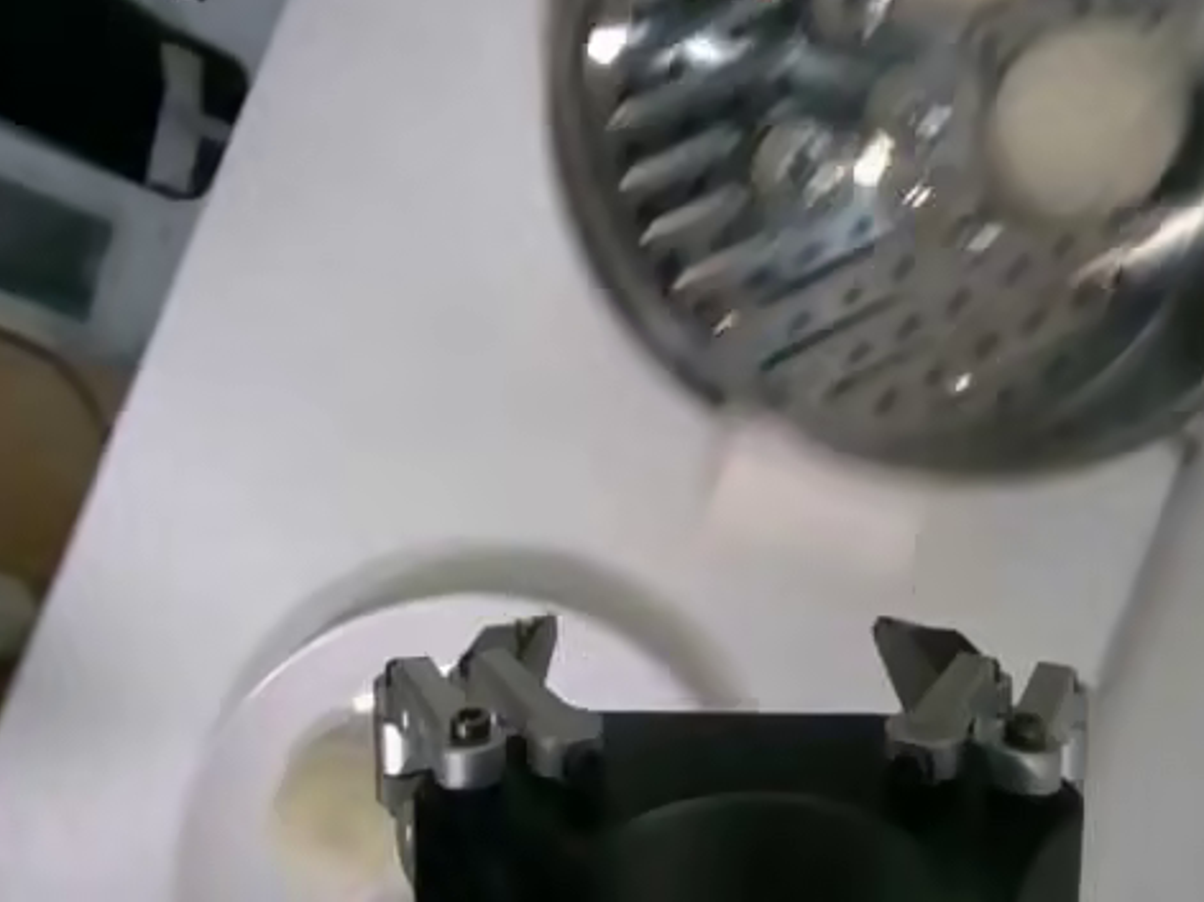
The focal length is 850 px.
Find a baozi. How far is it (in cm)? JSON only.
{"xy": [1087, 111], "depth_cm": 34.1}
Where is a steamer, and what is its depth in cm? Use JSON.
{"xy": [878, 295], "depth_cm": 35.1}
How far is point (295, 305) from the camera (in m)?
0.462
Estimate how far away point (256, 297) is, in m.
0.459
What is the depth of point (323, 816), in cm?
43.0
